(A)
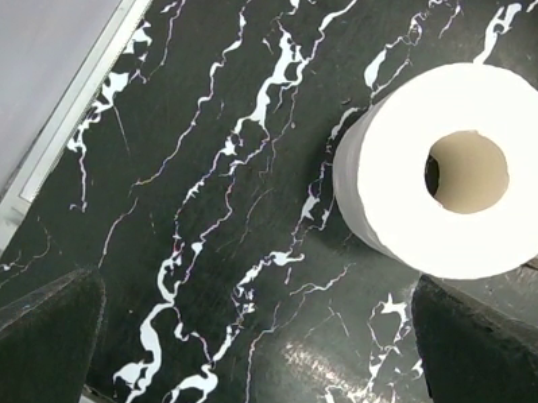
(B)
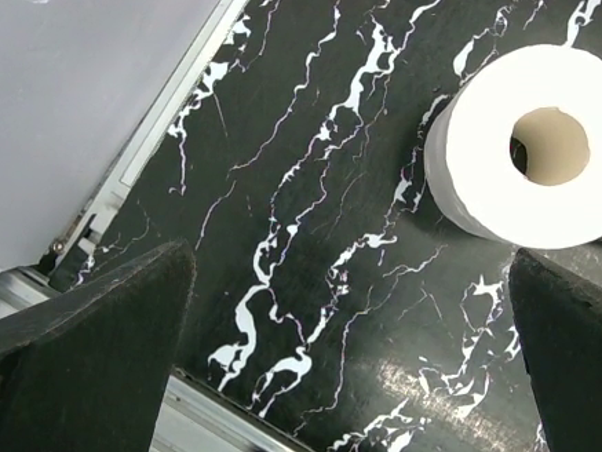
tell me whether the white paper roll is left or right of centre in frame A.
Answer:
right
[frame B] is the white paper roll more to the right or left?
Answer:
right
